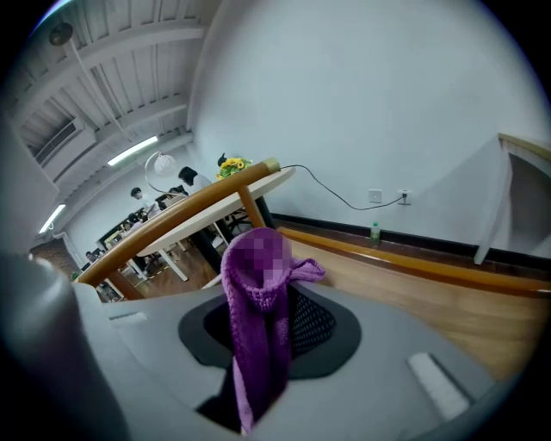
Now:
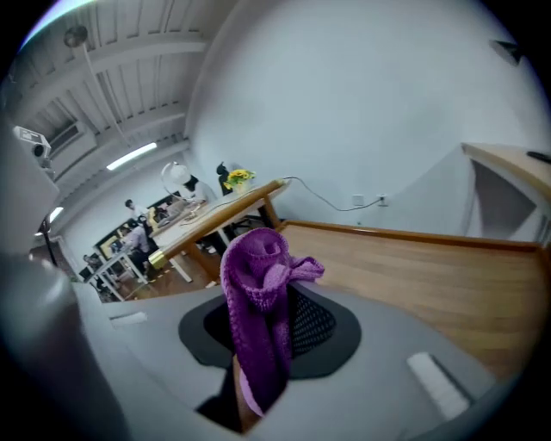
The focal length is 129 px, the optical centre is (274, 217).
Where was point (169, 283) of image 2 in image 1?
[166, 281]
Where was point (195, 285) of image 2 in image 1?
[190, 284]
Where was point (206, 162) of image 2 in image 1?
[208, 154]
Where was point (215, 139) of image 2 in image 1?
[217, 129]
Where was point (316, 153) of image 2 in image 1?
[326, 140]
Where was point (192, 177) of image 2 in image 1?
[190, 170]
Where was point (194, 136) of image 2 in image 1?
[196, 128]
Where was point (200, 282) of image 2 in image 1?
[196, 281]
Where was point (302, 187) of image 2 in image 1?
[310, 178]
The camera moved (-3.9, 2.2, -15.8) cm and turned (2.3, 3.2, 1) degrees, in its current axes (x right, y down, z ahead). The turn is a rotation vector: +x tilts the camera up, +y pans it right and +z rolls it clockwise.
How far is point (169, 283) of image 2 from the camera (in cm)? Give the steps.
Same point in image 1: (166, 281)
Lens distortion: too large to triangulate
Estimated depth ≈ 145.0 cm
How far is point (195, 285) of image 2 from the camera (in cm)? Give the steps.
Same point in image 1: (190, 284)
Lens distortion: too large to triangulate
Estimated depth ≈ 127.0 cm
